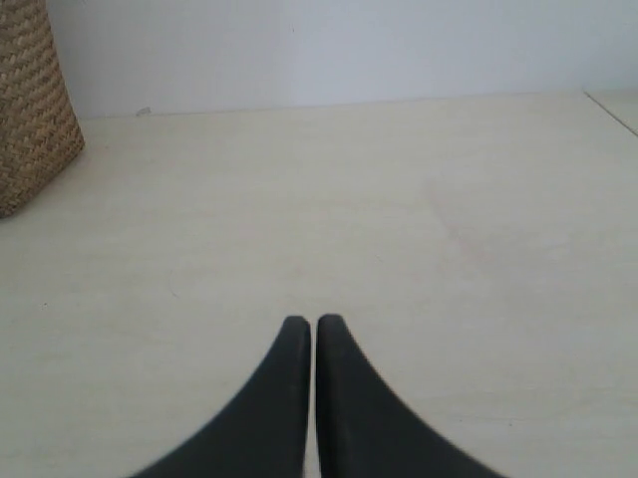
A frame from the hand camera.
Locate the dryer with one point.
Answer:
I can't tell, because I don't see any dryer.
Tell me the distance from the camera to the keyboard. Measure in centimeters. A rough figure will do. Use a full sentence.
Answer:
This image doesn't seem to have a keyboard in it.
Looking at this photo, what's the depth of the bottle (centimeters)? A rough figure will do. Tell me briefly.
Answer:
This photo doesn't show any bottle.
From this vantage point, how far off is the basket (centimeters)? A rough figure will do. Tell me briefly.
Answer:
Looks like 46 cm.
